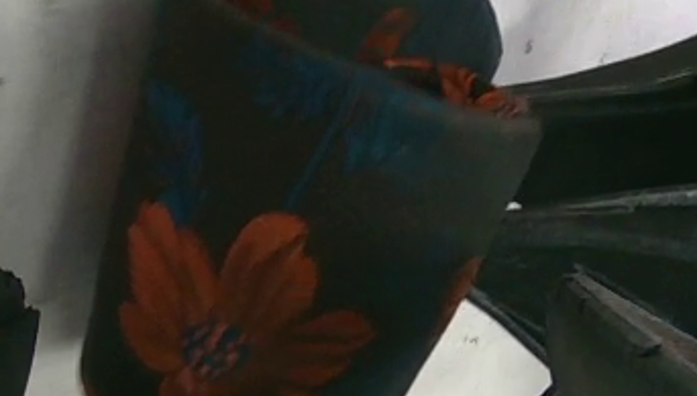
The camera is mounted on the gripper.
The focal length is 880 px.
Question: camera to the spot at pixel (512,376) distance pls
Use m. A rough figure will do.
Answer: Estimated at 0.40 m.

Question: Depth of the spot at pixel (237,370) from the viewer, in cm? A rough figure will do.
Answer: About 14 cm from the camera.

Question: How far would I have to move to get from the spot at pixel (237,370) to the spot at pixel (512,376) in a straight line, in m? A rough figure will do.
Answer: Looks like 0.28 m.

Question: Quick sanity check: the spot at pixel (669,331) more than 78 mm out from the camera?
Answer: yes

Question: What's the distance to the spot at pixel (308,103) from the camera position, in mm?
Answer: Its depth is about 123 mm.

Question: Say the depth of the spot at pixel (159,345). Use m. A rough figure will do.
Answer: The depth is 0.14 m.

